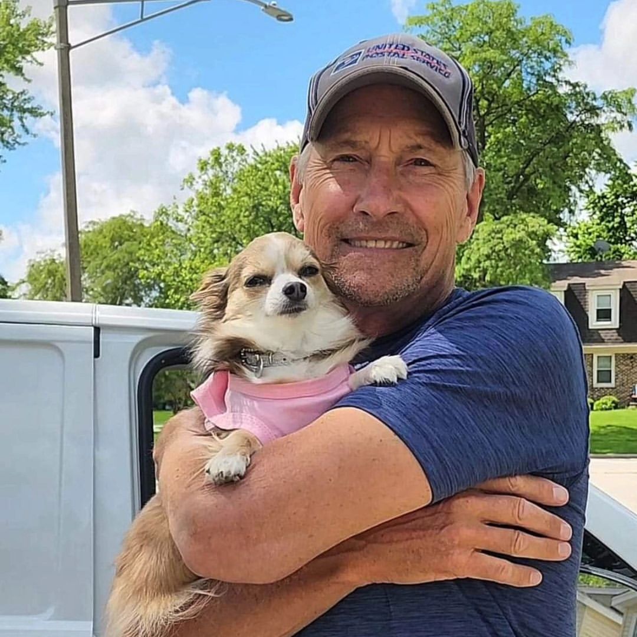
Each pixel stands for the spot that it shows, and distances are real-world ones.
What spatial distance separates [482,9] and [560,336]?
1933 centimetres

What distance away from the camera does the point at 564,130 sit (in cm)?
1888

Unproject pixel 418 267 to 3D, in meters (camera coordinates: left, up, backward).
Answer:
(-0.21, 0.11, -1.82)

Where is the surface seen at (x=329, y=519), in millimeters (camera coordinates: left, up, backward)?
(-17, -305, -1289)

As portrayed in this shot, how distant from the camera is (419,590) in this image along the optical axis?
1351 mm

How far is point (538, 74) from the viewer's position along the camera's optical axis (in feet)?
63.7

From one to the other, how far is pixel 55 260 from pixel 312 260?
24900mm

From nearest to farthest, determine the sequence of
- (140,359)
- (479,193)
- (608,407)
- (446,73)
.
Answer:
(446,73)
(479,193)
(140,359)
(608,407)

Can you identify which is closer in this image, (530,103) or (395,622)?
(395,622)

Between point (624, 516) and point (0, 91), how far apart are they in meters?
12.9

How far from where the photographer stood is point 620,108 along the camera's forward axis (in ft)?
63.4

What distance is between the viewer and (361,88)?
1.76m

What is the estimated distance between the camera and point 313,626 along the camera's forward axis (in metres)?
1.39

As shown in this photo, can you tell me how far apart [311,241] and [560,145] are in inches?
705

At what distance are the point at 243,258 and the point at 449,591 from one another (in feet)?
3.95

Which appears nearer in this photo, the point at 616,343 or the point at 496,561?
the point at 496,561

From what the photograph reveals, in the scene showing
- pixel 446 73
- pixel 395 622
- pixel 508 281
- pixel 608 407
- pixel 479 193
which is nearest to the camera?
pixel 395 622

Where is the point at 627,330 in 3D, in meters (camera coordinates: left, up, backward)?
(-10.12, -0.38, -27.84)

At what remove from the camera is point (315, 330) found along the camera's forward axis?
208cm

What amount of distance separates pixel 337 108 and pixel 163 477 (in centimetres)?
84

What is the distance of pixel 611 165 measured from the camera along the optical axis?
19016 mm

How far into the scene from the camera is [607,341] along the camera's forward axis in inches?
1088
